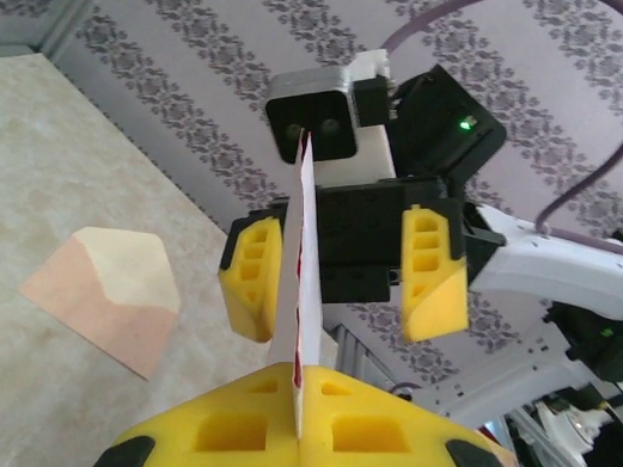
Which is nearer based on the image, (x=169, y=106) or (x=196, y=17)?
(x=196, y=17)

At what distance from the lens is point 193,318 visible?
0.616 meters

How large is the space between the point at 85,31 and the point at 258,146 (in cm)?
35.4

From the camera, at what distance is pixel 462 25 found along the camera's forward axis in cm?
68.9

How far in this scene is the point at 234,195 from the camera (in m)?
0.848

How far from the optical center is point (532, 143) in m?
0.740

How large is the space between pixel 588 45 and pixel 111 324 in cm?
73.9

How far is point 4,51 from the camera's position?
68.9 centimetres

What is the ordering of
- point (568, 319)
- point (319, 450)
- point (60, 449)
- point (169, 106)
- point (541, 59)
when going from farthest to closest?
point (169, 106), point (541, 59), point (568, 319), point (60, 449), point (319, 450)

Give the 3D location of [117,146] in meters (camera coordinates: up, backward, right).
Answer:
(0.139, -0.734, -0.309)

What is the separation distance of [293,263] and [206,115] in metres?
0.740

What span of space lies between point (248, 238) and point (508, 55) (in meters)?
0.622

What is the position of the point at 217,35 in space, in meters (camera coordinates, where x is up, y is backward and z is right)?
(0.322, -0.747, -0.154)

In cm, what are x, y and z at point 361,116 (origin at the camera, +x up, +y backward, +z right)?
(5.7, -22.8, 2.4)

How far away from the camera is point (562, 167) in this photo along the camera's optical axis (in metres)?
0.747

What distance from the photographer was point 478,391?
1.741ft

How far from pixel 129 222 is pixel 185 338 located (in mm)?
183

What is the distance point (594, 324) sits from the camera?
0.471 metres

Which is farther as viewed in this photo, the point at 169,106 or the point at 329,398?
the point at 169,106

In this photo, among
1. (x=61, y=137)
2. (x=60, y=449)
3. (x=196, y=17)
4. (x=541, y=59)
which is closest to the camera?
(x=60, y=449)

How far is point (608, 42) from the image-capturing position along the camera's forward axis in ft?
2.195

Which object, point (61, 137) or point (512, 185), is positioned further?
point (512, 185)

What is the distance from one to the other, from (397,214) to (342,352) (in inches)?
25.12
